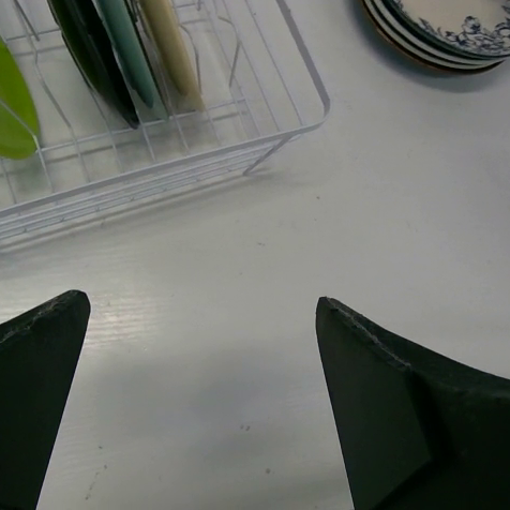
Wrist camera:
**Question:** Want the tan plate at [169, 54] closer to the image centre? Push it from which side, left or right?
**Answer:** left

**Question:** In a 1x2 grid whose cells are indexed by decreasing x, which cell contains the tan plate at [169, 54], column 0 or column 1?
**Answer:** column 1

